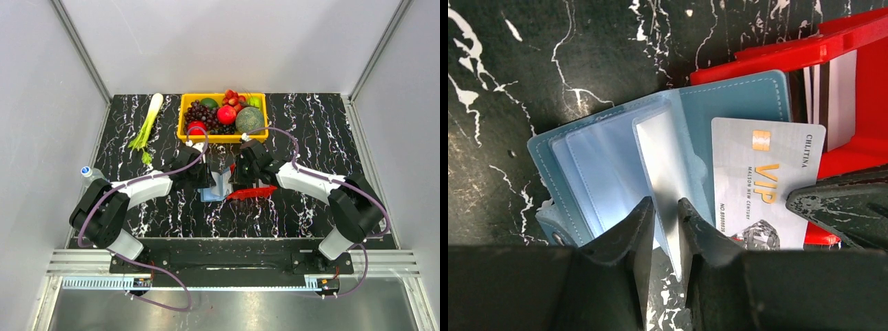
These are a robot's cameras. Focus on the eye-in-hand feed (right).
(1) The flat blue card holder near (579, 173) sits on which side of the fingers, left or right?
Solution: left
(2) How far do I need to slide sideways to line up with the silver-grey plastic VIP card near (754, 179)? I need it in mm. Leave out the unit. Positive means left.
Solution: -49
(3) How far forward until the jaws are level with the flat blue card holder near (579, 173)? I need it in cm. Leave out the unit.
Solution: 1.2
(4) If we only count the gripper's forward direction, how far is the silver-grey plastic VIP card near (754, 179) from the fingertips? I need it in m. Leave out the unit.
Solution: 0.009
